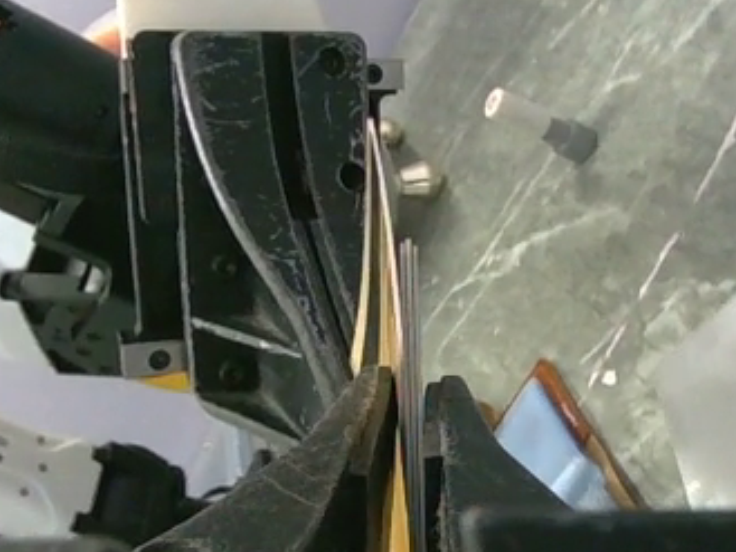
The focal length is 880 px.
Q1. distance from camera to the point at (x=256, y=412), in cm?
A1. The depth is 23.0 cm.

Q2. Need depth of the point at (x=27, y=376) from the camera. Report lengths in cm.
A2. It's about 85.5 cm away.

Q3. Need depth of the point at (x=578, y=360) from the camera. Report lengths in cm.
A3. Roughly 36.9 cm.

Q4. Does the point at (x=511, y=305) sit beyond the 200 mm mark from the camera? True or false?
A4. True

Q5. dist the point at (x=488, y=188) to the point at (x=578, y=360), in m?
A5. It comes to 0.167 m.

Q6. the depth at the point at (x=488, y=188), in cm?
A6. It's about 51.0 cm away.

